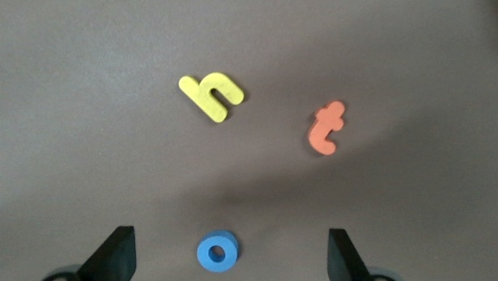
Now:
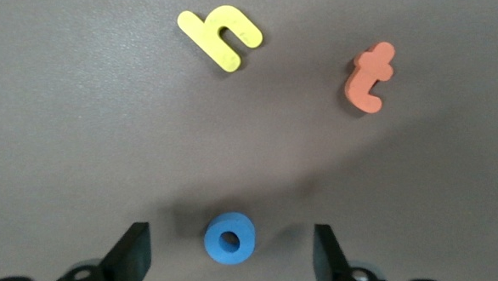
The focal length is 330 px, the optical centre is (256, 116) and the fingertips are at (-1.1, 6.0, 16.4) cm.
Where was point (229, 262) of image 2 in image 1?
[217, 270]
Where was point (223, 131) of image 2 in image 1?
[213, 166]
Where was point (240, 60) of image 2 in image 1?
[226, 113]
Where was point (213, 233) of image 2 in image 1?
[204, 247]
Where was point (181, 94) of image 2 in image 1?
[180, 137]
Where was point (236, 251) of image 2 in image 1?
[222, 261]
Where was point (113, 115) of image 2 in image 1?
[126, 152]
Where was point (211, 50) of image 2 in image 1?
[204, 106]
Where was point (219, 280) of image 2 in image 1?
out of view
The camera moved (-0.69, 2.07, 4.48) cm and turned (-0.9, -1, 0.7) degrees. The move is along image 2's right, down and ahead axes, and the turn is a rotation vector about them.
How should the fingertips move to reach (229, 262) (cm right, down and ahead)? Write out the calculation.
In image 1: (217, 270)
Lens distortion: small
Without the rotation = (217, 270) rotated by (0.9, 1, -0.7) degrees = (225, 264)
Disparity in x = 225 - 229 = -4 px, too small to triangulate
Depth ≈ 16.0 cm
Right of the camera = (x - centre x) × depth / focal length = (229 - 256) × 16.0 / 330 = -1.3 cm
Down from the camera = (y - centre y) × depth / focal length = (262 - 116) × 16.0 / 330 = 7.1 cm
From the fingertips = (right, down, depth) - fingertips = (-1.3, 7.1, 16.0) - (-1.1, 6.0, 16.4) = (-0.2, 1.1, -0.4) cm
Between the fingers? maybe
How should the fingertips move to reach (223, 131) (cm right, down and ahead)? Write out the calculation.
In image 1: (213, 166)
Lens distortion: small
Without the rotation = (213, 166) rotated by (0.9, 1, -0.7) degrees = (220, 161)
Disparity in y = 161 - 131 = 30 px
Pixels from centre = 161 - 116 = 45 px
Depth = (focal length × move down - pixels from centre × move ahead) / disparity = (330 × 2.07 - 45 × 4.48) / 30 = (683.1 - 201.6) / 30 = 481.5 / 30 = 16.1 cm
Right of the camera = (x - centre x) × depth / focal length = (223 - 256) × 16.1 / 330 = -1.6 cm
Down from the camera = (y - centre y) × depth / focal length = (131 - 116) × 16.1 / 330 = 0.7 cm
From the fingertips = (right, down, depth) - fingertips = (-1.6, 0.7, 16.1) - (-1.1, 6.0, 16.4) = (-0.5, -5.3, -0.3) cm
Between the fingers? no
